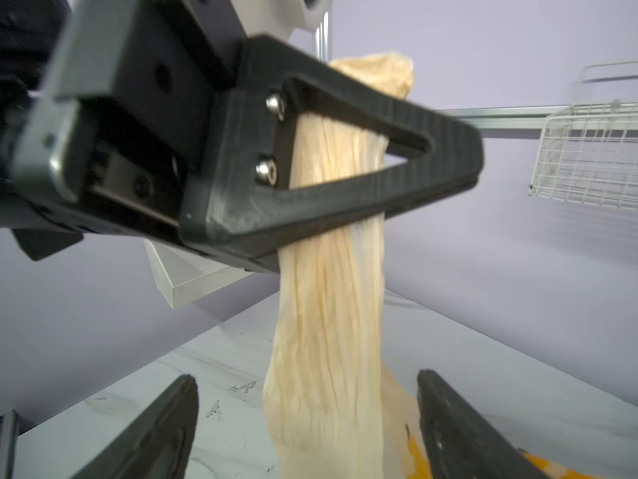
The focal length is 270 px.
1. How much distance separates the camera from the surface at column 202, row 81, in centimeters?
7.6 cm
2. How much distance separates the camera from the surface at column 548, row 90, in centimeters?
40.9 cm
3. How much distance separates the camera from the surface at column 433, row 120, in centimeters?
8.2 cm
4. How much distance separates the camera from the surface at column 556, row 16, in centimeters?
38.2 cm
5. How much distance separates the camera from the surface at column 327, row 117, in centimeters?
9.0 cm
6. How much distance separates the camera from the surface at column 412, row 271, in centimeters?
66.7 cm
